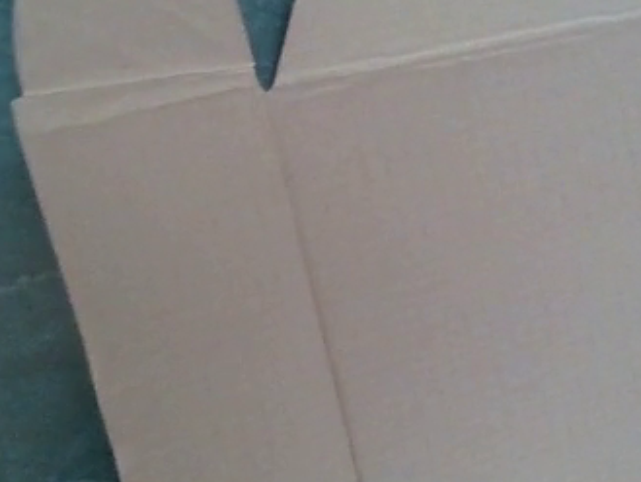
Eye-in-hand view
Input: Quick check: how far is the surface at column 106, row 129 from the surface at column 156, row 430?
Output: About 0.048 meters, straight-line.
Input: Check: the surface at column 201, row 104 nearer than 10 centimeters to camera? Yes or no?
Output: no
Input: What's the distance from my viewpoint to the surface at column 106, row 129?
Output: Maybe 0.119 meters.
